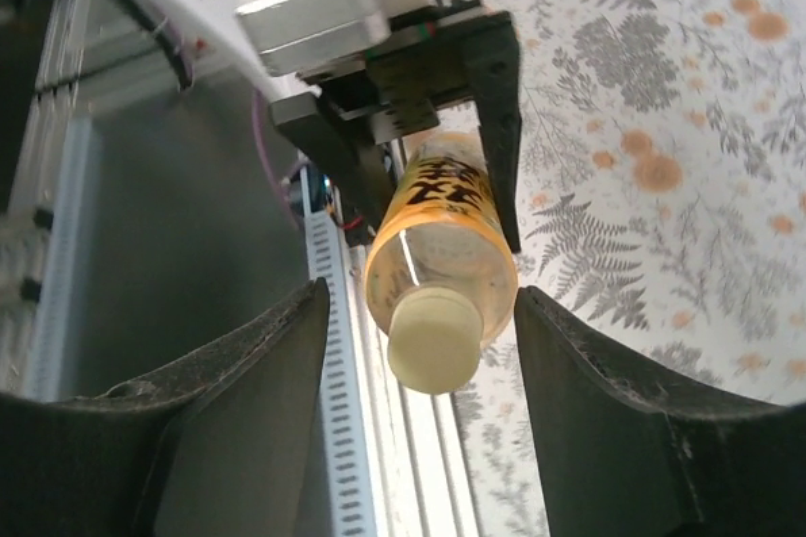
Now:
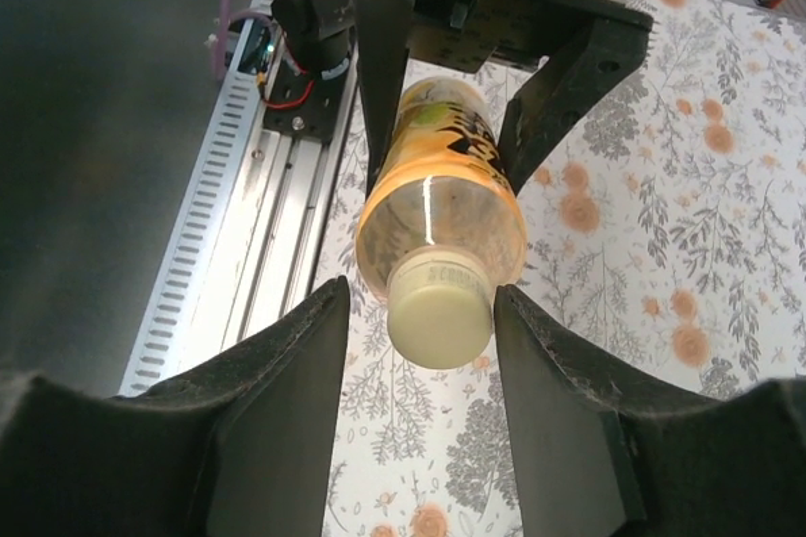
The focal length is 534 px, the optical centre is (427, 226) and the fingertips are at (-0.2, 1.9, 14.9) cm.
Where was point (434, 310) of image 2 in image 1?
[421, 340]
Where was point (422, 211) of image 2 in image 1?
[404, 261]
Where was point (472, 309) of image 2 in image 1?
[454, 331]
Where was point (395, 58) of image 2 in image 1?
[340, 158]
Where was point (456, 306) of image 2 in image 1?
[439, 332]
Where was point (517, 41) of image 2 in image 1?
[435, 86]
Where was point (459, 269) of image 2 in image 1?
[437, 301]
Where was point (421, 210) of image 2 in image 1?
[403, 260]
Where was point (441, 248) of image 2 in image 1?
[424, 286]
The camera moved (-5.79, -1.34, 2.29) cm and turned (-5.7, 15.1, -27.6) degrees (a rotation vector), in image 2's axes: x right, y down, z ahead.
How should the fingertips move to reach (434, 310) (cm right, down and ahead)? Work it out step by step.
Same point in image 1: (421, 340)
Lens distortion: small
Corrected for the turn = (421, 340) rotated by (5.7, -15.1, 27.6) degrees = (241, 241)
Shift in x = 241 - 434 = -193 px
Pixels from centre = 241 - 427 = -186 px
Depth = (focal length * move right - pixels from centre * move ahead) / shift = (534 * (-5.79) - (-186) * 2.29) / (-193) = (-3091.86 - (-425.94)) / (-193) = -2665.92 / (-193) = 13.8 cm
Right of the camera = (x - centre x) * depth / focal length = (434 - 427) * 13.8 / 534 = 0.2 cm
Down from the camera = (y - centre y) * depth / focal length = (310 - 226) * 13.8 / 534 = 2.2 cm
From the fingertips = (right, down, depth) - fingertips = (0.2, 2.2, 13.8) - (-0.2, 1.9, 14.9) = (0.4, 0.3, -1.1) cm
Between the fingers? yes
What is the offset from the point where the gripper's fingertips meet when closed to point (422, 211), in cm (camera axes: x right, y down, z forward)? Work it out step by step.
Same point in image 1: (404, 261)
Lens distortion: small
Corrected for the turn = (404, 261) rotated by (5.7, -15.1, 27.6) degrees = (262, 160)
Shift in x = 262 - 422 = -160 px
Pixels from centre = 262 - 427 = -165 px
Depth = (focal length * move right - pixels from centre * move ahead) / shift = (534 * (-5.79) - (-165) * 2.29) / (-160) = (-3091.86 - (-377.85)) / (-160) = -2714.01 / (-160) = 17.0 cm
Right of the camera = (x - centre x) * depth / focal length = (422 - 427) * 17.0 / 534 = -0.2 cm
Down from the camera = (y - centre y) * depth / focal length = (211 - 226) * 17.0 / 534 = -0.5 cm
From the fingertips = (right, down, depth) - fingertips = (-0.2, -0.5, 17.0) - (-0.2, 1.9, 14.9) = (0.0, -2.4, 2.1) cm
Between the fingers? no
